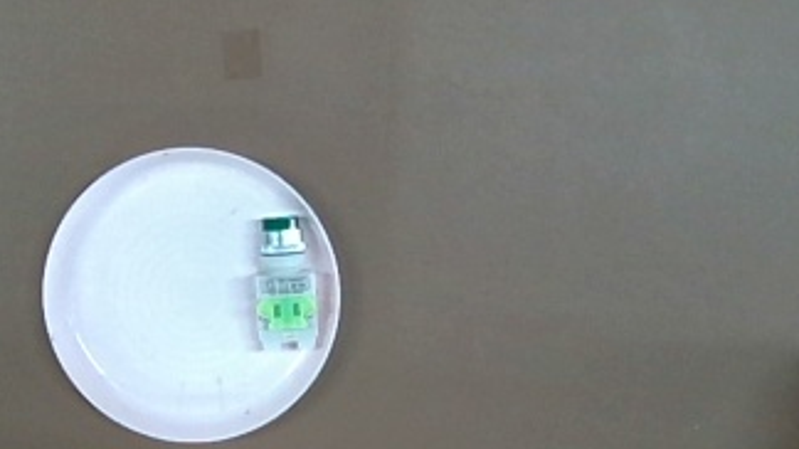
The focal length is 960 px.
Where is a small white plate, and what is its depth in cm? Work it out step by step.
Location: (151, 267)
Endpoints: (43, 294), (339, 294)
Apparent size = 339 - 43 = 296 px
Real size ≈ 18.5 cm
Depth = focal length × real size / apparent size = 960 × 18.5 / 296 = 60.0 cm
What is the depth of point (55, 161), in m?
0.597
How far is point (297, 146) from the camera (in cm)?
59.7
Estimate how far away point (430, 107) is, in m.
0.594
